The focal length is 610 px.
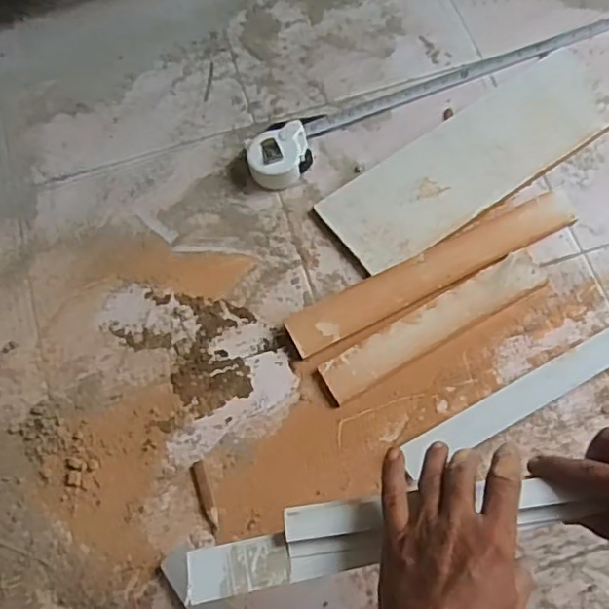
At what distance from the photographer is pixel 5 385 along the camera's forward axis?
68.2 cm

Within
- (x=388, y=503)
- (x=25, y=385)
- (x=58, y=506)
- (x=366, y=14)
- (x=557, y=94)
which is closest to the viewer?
(x=388, y=503)

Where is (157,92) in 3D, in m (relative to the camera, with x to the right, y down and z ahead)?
(-0.181, -0.258, 0.859)

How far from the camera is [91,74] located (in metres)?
0.888

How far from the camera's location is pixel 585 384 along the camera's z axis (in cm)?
60.3

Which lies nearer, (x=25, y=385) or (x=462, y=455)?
(x=462, y=455)

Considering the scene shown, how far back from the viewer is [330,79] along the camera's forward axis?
0.836 metres

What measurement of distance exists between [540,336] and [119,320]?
46.2 cm

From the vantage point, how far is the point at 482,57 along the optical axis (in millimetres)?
830

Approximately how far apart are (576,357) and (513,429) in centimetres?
10.4

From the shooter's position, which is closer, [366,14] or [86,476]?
[86,476]

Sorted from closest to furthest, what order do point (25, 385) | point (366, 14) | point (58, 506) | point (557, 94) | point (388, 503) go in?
point (388, 503)
point (58, 506)
point (25, 385)
point (557, 94)
point (366, 14)

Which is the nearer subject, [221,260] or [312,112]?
[221,260]

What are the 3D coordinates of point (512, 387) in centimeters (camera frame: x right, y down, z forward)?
(21.9, 9.0, 61.0)

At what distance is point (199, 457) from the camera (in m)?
0.613

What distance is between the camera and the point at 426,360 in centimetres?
63.2

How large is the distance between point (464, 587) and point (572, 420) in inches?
13.04

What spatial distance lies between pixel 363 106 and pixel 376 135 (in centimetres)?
4.5

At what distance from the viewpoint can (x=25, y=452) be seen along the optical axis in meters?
0.640

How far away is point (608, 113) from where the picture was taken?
755 millimetres

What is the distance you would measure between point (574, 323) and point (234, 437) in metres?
0.385

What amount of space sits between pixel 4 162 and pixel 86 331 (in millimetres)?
262

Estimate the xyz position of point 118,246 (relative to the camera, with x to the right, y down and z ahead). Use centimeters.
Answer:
(-21.0, -5.8, 75.1)
